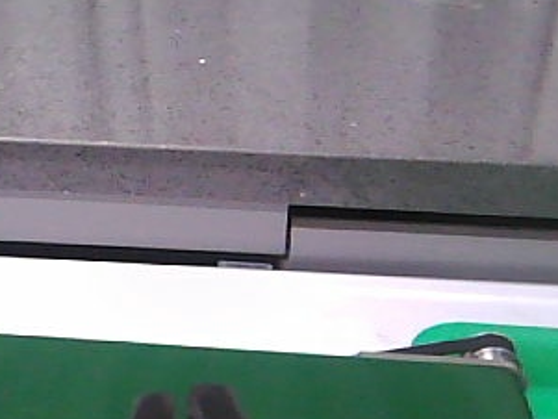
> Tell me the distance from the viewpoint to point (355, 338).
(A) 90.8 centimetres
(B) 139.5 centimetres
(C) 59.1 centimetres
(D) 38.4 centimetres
(C) 59.1 centimetres
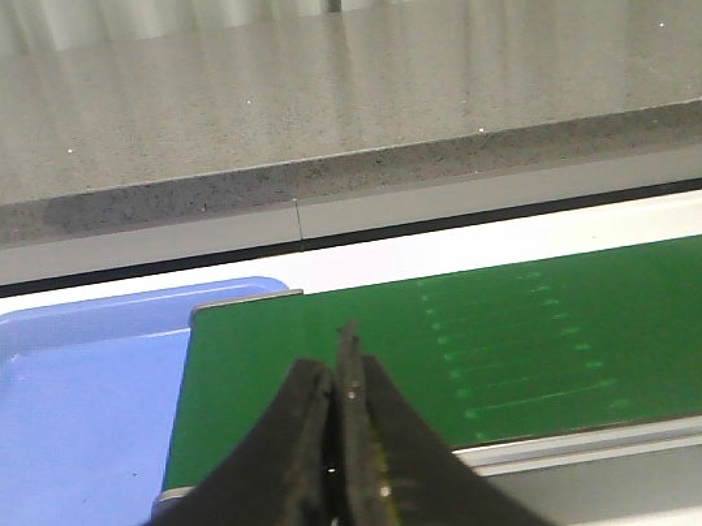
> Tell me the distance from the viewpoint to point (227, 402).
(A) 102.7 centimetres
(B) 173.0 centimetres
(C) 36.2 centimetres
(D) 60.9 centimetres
(C) 36.2 centimetres
